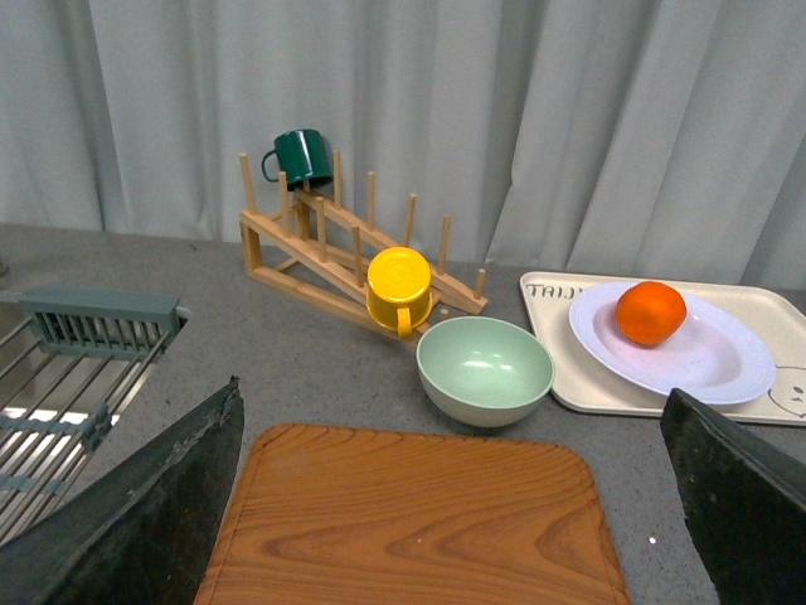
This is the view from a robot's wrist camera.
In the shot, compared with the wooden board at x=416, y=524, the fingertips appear higher.
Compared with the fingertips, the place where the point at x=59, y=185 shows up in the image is higher.
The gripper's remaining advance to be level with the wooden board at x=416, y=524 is 0.176 meters.
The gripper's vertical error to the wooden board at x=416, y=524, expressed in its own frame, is 0.270 meters down.
